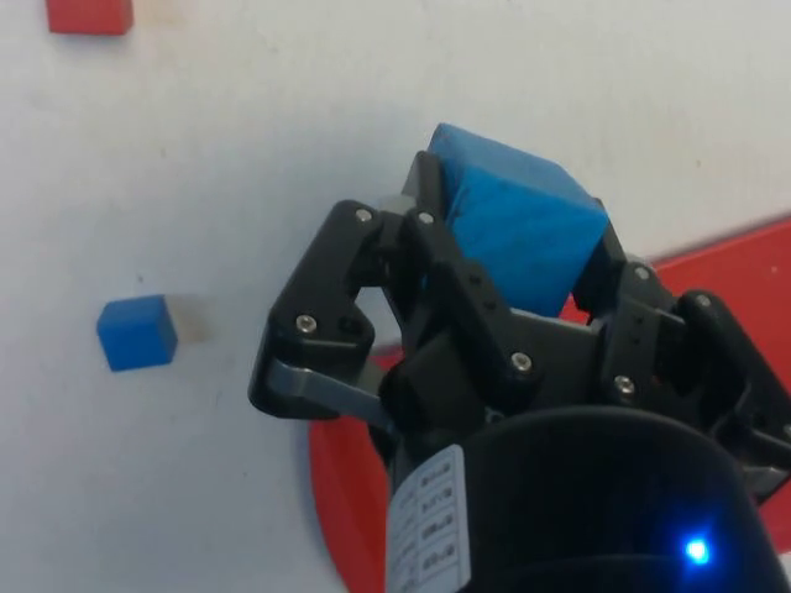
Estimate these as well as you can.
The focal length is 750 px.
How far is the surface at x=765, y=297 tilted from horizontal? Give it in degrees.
About 1°.
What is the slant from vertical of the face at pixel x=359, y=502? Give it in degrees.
About 25°.
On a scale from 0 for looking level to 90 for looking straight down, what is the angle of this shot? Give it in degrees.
About 63°.
